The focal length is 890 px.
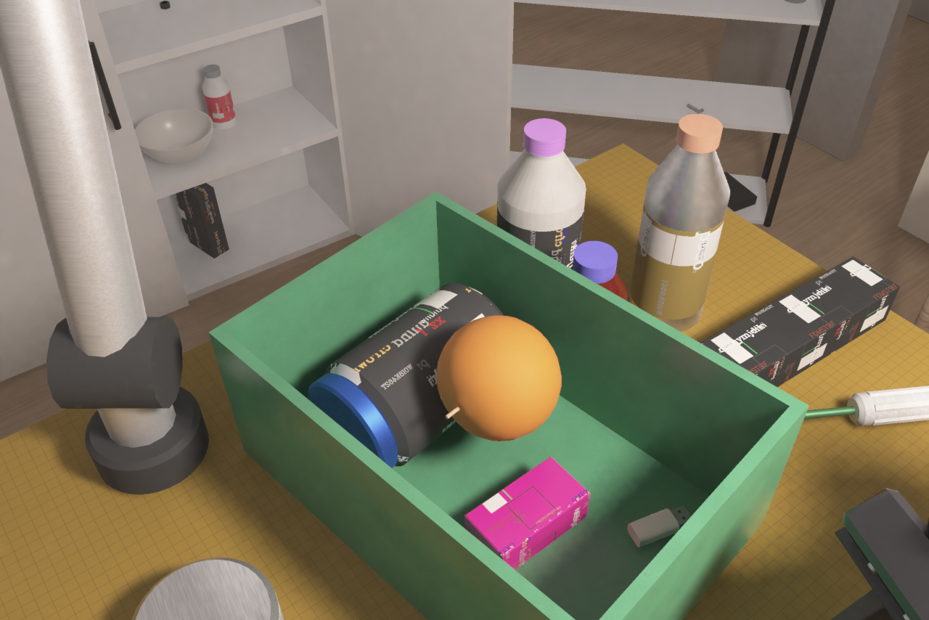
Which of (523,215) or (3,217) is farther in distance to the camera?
(3,217)

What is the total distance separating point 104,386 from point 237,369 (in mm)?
81

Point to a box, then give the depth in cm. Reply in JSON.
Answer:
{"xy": [529, 513], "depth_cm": 56.0}

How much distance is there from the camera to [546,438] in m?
0.638

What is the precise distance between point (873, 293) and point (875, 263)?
1263 mm

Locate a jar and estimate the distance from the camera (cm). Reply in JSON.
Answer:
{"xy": [399, 376], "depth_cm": 57.5}

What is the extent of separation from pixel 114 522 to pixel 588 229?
0.464m

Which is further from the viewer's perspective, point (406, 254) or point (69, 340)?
point (406, 254)

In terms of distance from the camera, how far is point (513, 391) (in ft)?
1.727

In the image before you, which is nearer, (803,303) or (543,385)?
(543,385)

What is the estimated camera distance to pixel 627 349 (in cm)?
58.2

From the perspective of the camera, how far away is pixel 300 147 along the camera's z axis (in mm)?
1715

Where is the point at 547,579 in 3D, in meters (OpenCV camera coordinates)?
(0.052, 0.169, 0.558)

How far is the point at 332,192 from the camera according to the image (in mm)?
1911

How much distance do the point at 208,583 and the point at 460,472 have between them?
18.1cm

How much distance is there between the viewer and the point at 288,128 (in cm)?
174.1

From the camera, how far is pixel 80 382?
1.786ft

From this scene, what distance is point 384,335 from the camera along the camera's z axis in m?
0.601

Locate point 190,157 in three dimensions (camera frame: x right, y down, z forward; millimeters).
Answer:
(-503, -279, 1635)
